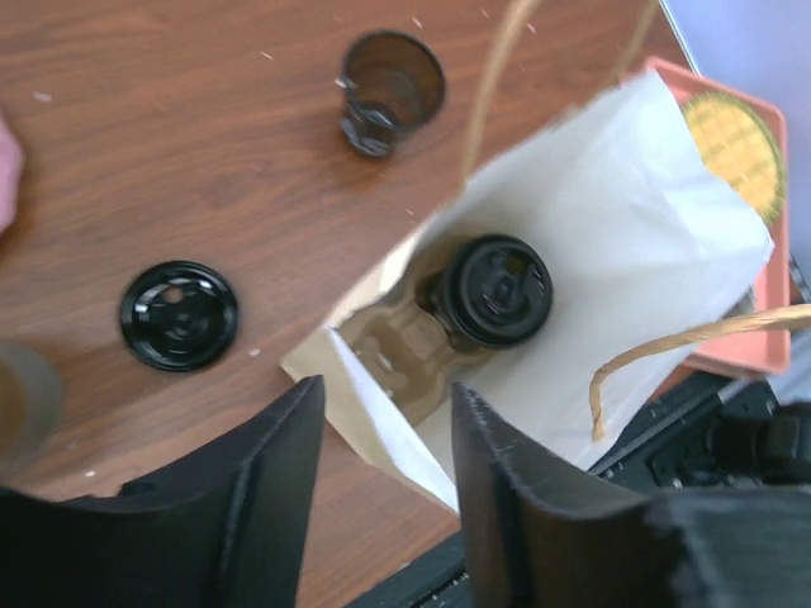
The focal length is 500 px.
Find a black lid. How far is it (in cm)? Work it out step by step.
Location: (179, 307)
Endpoints: (178, 261), (178, 370)
Size in pixels = 370 - 261 = 109 px
Actual size ~ 8.7 cm
Distance from the camera = focal length * actual size / size in pixels = 500 * 8.7 / 109 = 39.9 cm
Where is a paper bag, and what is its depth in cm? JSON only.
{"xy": [649, 246], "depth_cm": 30.4}
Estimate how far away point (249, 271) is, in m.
0.435
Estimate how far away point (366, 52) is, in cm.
41.3
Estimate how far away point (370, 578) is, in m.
0.426
